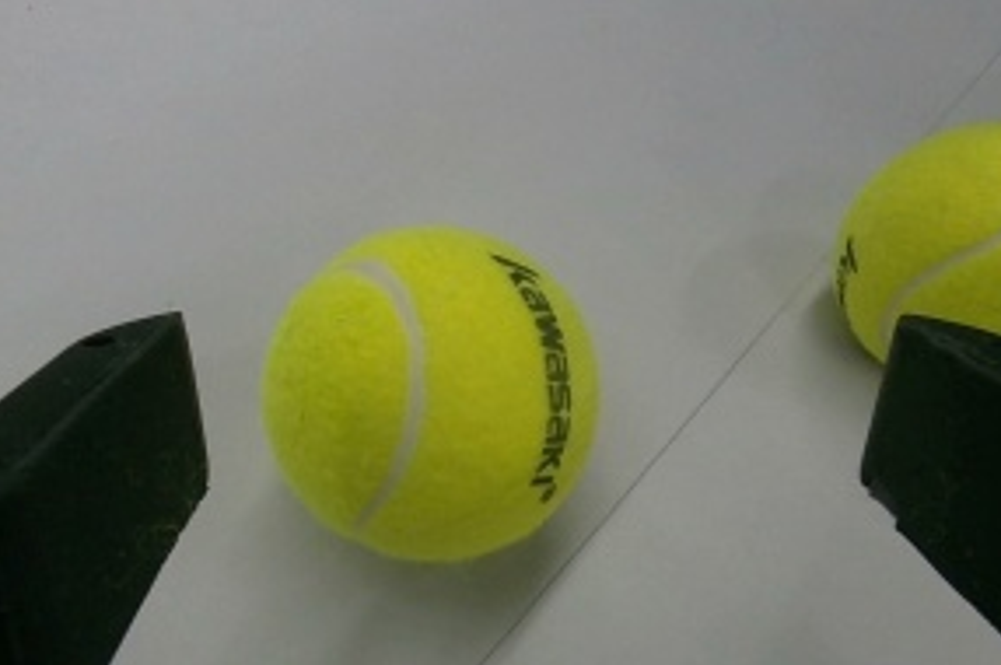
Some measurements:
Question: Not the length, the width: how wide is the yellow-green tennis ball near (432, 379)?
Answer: 6.1 centimetres wide.

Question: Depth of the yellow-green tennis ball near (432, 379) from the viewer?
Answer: Approximately 12.6 centimetres.

